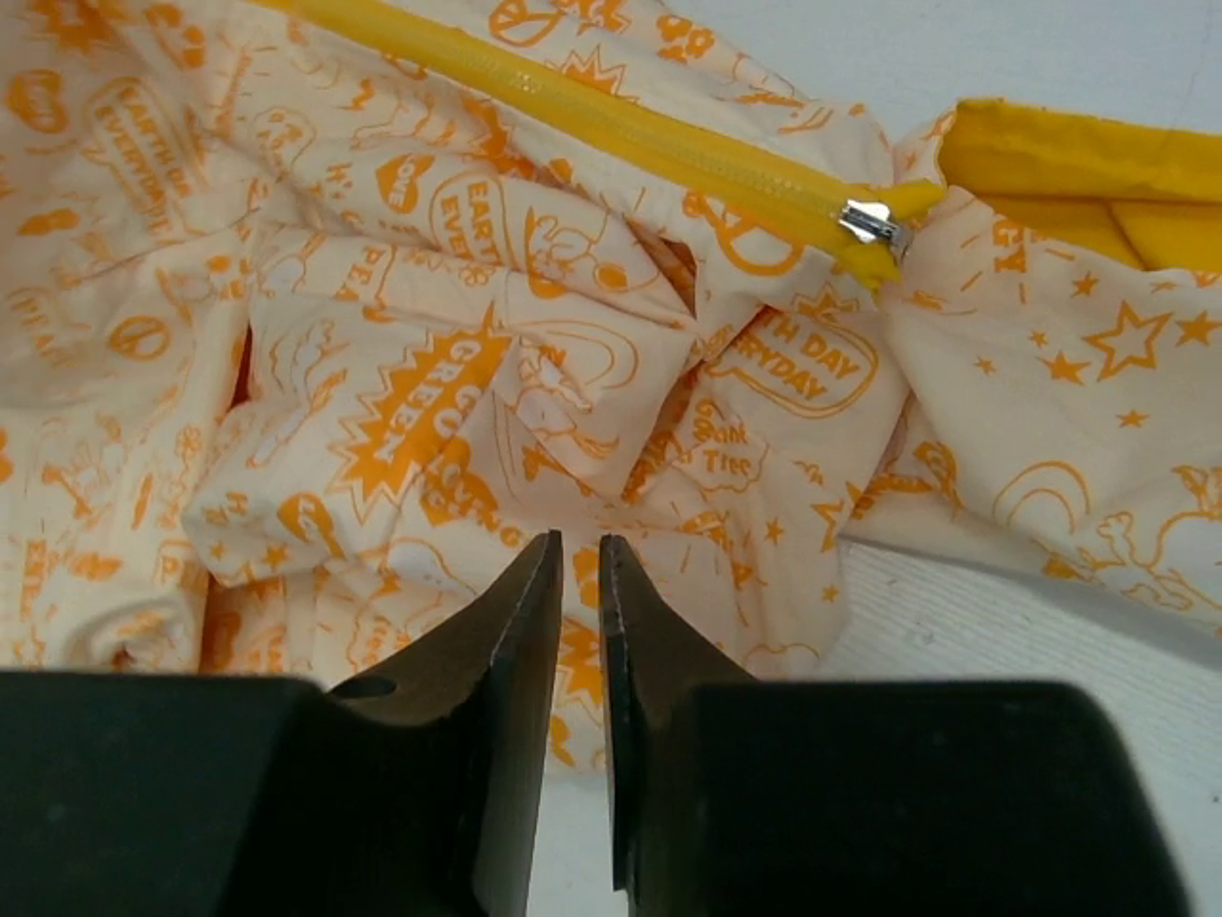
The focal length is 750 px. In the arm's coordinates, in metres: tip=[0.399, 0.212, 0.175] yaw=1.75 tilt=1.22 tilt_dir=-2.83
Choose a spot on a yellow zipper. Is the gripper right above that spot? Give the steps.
Yellow zipper: pixel (795, 201)
Where the gripper would land: (687, 604)
Offset right in the picture ≈ 0.043 m
Offset up in the picture ≈ 0.111 m
Picture right, in the arm's axes = (cos(yaw), sin(yaw)) = (cos(1.75), sin(1.75)) = (-0.178, 0.984)
Picture up, in the arm's axes = (-sin(yaw), cos(yaw)) = (-0.984, -0.178)
Move = offset right · picture right + offset up · picture up = 0.043 · (-0.178, 0.984) + 0.111 · (-0.984, -0.178) = (-0.117, 0.023) m
Target = tip + move = (0.399, 0.212) + (-0.117, 0.023) = (0.282, 0.235) m
Length of the move = √((-0.117)² + 0.023²) = 0.119 m
Lined up (within 0.02 m)? 0.119 ≥ 0.02, so no
